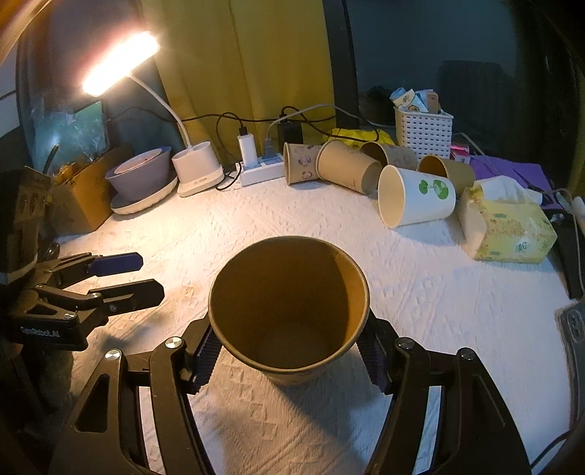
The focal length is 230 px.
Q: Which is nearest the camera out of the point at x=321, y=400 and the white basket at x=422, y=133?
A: The point at x=321, y=400
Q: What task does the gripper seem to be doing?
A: Grasping a cup
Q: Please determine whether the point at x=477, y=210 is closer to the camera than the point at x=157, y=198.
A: Yep
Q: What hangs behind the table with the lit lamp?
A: A yellow curtain
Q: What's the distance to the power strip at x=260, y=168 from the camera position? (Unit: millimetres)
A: About 391 millimeters
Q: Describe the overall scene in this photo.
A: A gripper reaches over a pale tabletop, with a brown cup between its dark jaws. Toward the back are more cups lying on their sides, a lit lamp, bowls, a small basket and a pack of tissues. A yellow curtain hangs behind the table, and another dark mechanical device is at the left.
